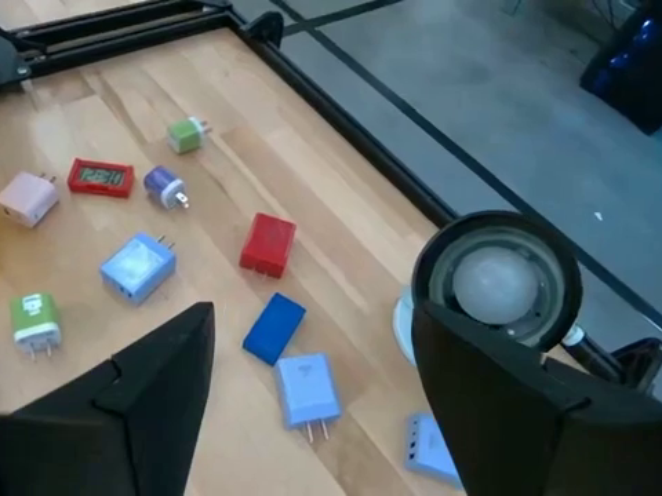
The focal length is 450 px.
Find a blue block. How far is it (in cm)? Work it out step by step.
Pixel: (275, 328)
Opposite edges: (256, 356), (292, 300)
Size in pixels = sqrt((292 - 256)**2 + (356 - 300)**2) = 67 px
True size ~ 6.4 cm
Depth = focal length * true size / size in pixels = 450 * 6.4 / 67 = 43.0 cm
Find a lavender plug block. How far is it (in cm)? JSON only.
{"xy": [306, 386], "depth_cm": 38.1}
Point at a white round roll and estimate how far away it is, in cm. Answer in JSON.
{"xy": [499, 281], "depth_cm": 32.7}
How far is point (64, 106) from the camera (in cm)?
54.1
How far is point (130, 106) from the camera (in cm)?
56.2
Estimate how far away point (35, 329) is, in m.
0.361
